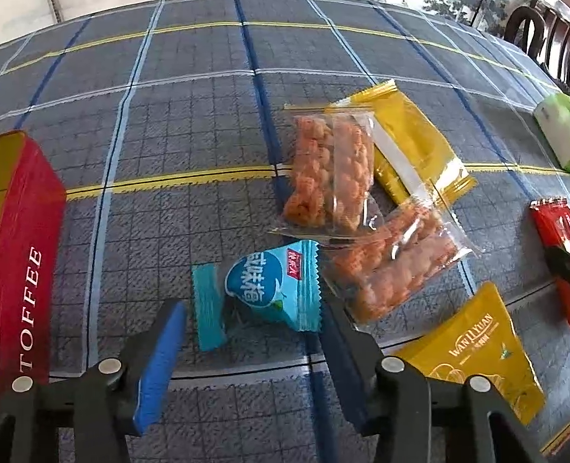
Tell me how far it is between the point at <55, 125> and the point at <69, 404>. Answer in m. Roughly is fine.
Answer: The distance is about 0.22 metres.
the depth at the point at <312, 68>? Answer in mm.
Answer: It's 243 millimetres away.
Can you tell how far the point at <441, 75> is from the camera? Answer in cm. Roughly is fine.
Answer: It's 28 centimetres away.
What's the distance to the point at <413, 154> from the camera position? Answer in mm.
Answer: Depth: 182 millimetres.
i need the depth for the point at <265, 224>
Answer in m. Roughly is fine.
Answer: It's about 0.16 metres away.
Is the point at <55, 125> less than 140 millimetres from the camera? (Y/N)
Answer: N
